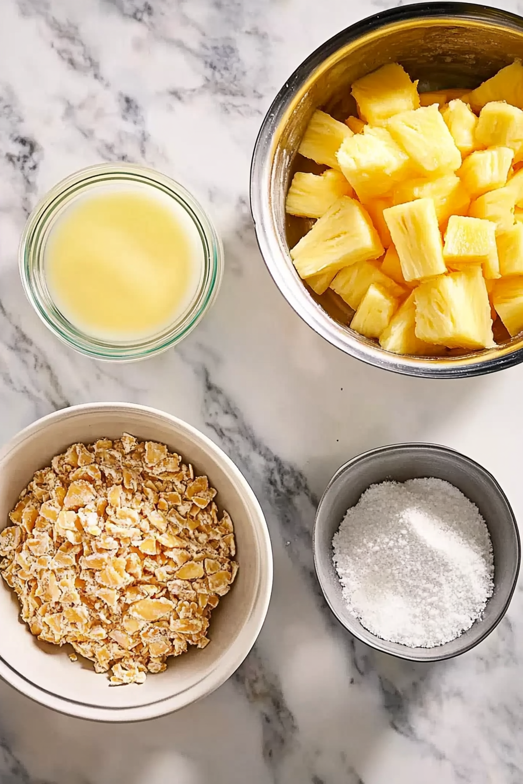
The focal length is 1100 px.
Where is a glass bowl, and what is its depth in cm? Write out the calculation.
Location: (42, 236)
Edge pixels: (30, 216), (207, 310)
Size in the image = √((207 − 30)² + (310 − 216)²) = 200 px
Actual size ≈ 9.8 cm
Depth = focal length × actual size ÷ size in the image = 1100 × 9.8 ÷ 200 = 53.9 cm
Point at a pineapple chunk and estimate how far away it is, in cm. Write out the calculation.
Location: (337, 240)
Edge pixels: (296, 266), (370, 219)
Size in the image = √((370 − 296)² + (266 − 219)²) = 88 px
Actual size ≈ 3.9 cm
Depth = focal length × actual size ÷ size in the image = 1100 × 3.9 ÷ 88 = 48.8 cm
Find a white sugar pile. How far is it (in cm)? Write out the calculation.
Location: (414, 561)
Edge pixels: (387, 481), (440, 643)
Size in the image = √((440 − 387)² + (643 − 481)²) = 170 px
Actual size ≈ 8.3 cm
Depth = focal length × actual size ÷ size in the image = 1100 × 8.3 ÷ 170 = 53.7 cm
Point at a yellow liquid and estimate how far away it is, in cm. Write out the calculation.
Location: (123, 263)
Edge pixels: (51, 296), (195, 229)
Size in the image = √((195 − 51)² + (296 − 229)²) = 159 px
Actual size ≈ 7.8 cm
Depth = focal length × actual size ÷ size in the image = 1100 × 7.8 ÷ 159 = 54.0 cm
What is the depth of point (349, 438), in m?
0.565
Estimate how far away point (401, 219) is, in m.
0.475
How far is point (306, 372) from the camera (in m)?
0.563
